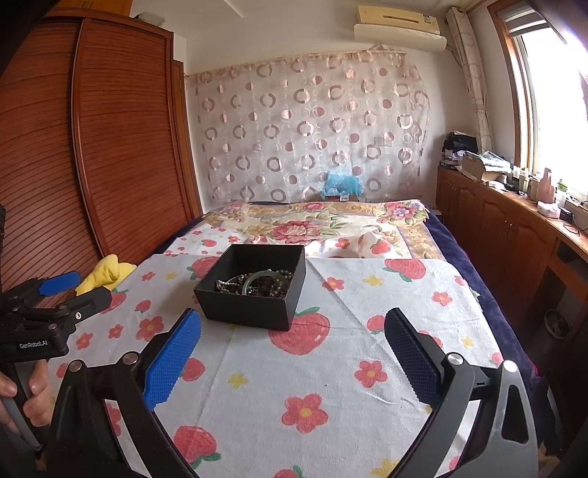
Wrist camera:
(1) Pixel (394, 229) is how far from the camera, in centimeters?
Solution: 113.0 cm
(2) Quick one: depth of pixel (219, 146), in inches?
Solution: 81.0 in
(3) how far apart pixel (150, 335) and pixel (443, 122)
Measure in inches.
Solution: 97.1 in
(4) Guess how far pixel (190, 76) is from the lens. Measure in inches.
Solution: 67.0 in
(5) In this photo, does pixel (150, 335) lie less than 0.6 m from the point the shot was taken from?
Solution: Yes
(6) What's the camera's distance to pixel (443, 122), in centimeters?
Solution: 155.7 cm
